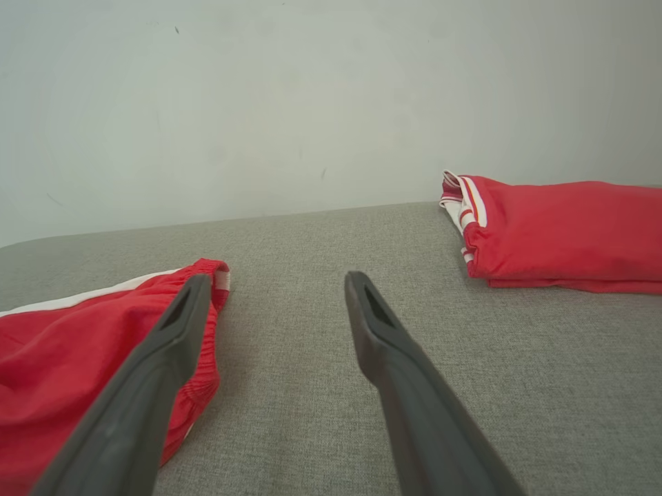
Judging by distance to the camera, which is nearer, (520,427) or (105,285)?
(520,427)

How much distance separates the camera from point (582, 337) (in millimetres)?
203

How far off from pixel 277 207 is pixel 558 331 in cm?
45.5

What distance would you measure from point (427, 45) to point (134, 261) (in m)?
0.447

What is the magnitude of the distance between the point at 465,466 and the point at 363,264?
0.233m

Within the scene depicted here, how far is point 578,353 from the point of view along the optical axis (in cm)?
19.4

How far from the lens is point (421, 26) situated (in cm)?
45.4

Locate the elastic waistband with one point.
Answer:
(208, 357)

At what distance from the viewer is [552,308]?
224 mm

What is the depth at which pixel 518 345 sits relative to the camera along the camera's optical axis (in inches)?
7.97

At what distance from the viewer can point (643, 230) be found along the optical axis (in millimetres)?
242

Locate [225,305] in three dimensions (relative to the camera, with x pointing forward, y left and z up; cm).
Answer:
(25.7, 8.3, -4.5)

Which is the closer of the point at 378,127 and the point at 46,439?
the point at 46,439

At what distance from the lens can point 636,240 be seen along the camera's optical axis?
23.5 cm

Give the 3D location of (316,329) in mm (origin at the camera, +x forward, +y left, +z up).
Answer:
(226, 9, -55)

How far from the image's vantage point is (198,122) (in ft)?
1.728

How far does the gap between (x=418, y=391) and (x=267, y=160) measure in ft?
1.711

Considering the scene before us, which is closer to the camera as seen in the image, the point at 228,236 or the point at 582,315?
the point at 582,315
